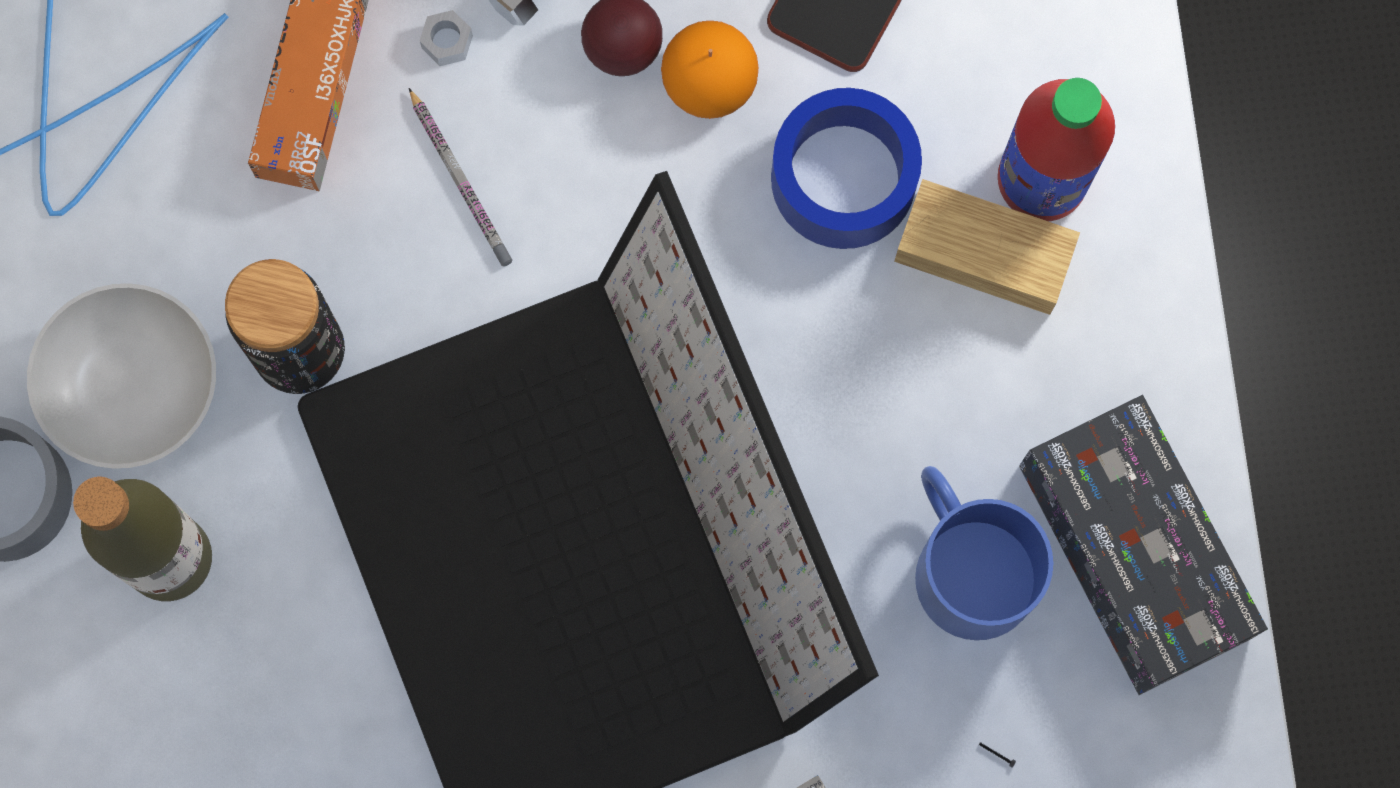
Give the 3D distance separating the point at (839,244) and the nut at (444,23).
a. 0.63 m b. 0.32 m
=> b
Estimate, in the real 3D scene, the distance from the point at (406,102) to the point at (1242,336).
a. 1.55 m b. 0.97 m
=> b
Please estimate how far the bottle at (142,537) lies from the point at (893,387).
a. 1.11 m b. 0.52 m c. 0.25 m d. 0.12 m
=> b
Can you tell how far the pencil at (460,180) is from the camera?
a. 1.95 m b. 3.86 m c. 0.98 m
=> a
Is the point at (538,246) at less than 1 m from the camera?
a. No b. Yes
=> a
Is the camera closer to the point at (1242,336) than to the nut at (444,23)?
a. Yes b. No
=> b
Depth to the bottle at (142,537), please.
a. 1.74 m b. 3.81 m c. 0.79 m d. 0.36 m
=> a
